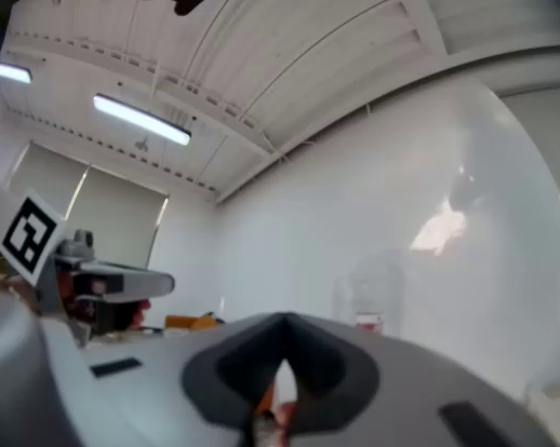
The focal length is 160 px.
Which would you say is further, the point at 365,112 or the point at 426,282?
the point at 365,112

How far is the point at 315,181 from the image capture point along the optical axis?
4.551 feet

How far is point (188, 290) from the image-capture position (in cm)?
245.4

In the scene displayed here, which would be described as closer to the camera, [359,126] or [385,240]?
[385,240]

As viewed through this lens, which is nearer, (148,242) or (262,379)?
(262,379)

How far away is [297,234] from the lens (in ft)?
4.41

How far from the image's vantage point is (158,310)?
2.10m

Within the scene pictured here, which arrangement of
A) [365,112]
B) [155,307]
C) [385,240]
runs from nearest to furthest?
[385,240]
[365,112]
[155,307]

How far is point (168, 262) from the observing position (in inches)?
94.88

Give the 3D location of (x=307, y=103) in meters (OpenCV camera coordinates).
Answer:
(0.249, -1.157, 1.345)

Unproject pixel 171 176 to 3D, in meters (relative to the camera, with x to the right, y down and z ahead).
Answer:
(-2.007, -0.884, 2.657)

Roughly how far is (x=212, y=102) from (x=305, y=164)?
1183 millimetres

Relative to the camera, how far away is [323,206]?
48.11 inches

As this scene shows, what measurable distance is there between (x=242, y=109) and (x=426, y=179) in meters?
1.72

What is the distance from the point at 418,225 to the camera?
0.67 meters

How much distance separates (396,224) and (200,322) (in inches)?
96.15

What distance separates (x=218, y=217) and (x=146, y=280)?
3.21 metres

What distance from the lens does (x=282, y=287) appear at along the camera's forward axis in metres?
1.27

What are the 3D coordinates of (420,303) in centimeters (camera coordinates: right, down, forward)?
(65.0, 36.9, 54.8)

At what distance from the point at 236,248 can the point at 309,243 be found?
1.28 metres

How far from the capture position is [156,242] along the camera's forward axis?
2.38 metres

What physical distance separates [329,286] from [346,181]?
757 mm

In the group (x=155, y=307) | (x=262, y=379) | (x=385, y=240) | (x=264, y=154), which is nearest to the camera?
(x=262, y=379)
